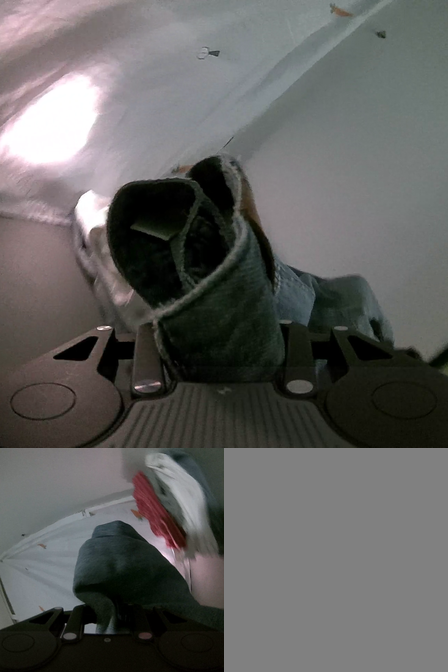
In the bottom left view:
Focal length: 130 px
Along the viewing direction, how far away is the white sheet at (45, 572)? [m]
0.806 metres
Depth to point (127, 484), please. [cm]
44.9 centimetres
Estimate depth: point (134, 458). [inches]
11.7 inches
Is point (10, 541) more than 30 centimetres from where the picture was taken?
yes
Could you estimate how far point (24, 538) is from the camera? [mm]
735 millimetres
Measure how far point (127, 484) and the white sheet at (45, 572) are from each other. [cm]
73.5 centimetres
